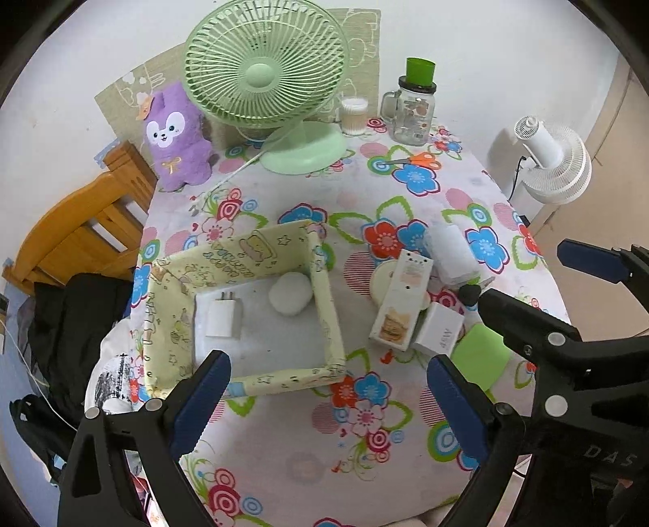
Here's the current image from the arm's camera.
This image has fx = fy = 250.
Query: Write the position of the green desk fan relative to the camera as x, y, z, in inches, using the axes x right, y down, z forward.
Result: [-2.7, -9.5, 8.3]
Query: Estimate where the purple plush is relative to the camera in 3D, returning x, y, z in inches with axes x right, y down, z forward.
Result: [-11.1, -10.6, 13.3]
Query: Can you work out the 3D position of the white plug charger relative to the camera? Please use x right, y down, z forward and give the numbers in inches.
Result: [-4.9, 1.6, 11.0]
